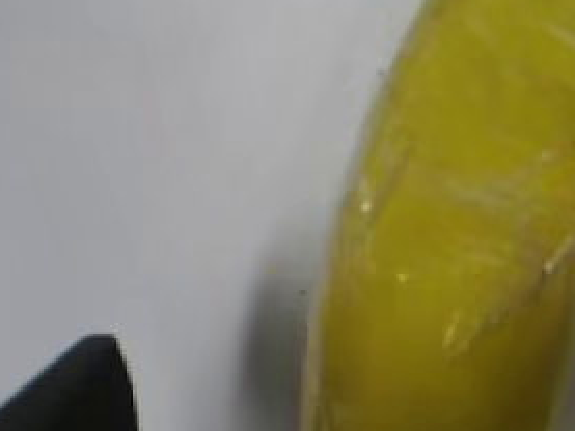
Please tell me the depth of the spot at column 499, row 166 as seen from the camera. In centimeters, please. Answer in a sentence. Relative to the camera, the spot at column 499, row 166 sits at a depth of 13.4 cm.
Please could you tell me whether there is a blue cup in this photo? No, there is no blue cup in view.
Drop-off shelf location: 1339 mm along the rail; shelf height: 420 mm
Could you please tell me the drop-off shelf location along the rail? 1339 mm
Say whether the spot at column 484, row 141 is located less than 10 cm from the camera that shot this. No.
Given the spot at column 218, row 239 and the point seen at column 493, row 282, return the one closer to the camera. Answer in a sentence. The spot at column 218, row 239 and the point seen at column 493, row 282 differ in depth, and the closer of them is the point seen at column 493, row 282.
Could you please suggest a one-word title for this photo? Close-up
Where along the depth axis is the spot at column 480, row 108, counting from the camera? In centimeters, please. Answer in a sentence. Seen from the camera, the spot at column 480, row 108 lies at a depth of 13.3 cm.
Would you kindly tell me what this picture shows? A blurry, shiny yellow object that looks wrapped in clear plastic rests on a plain white surface, with a dark gripper tip at the lower left corner.
